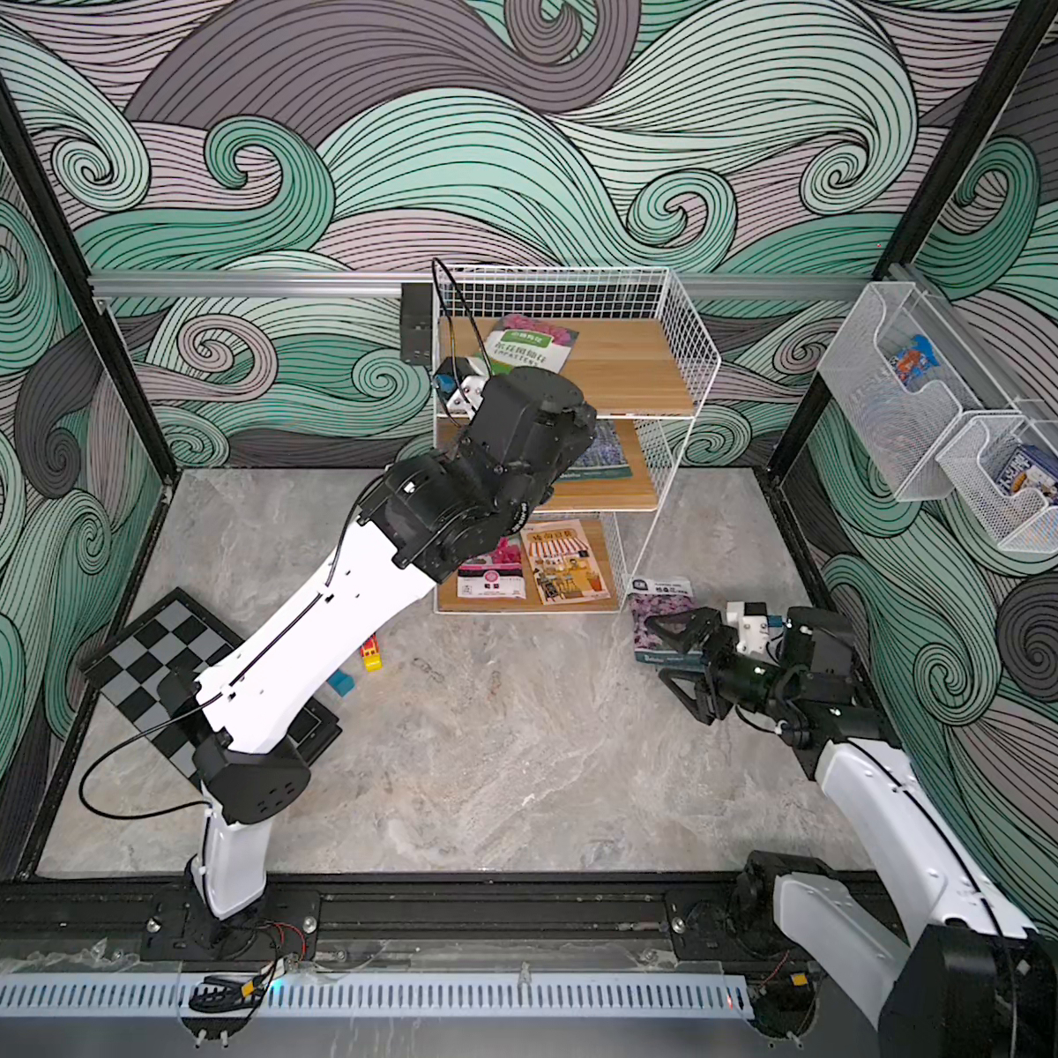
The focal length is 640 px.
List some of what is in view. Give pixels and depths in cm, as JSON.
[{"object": "blue packet in bin", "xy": [1026, 468], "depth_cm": 68.1}, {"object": "blue red item in bin", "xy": [915, 361], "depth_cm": 84.4}, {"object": "black base rail", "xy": [322, 920], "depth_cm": 75.6}]
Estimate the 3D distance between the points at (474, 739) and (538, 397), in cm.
60.6
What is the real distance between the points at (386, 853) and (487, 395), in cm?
62.7
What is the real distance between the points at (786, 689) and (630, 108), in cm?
72.4
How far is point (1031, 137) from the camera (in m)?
0.746
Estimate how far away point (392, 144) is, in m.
0.845
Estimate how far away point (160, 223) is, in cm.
92.5
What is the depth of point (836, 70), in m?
0.769
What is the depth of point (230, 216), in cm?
91.9
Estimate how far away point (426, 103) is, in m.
0.815
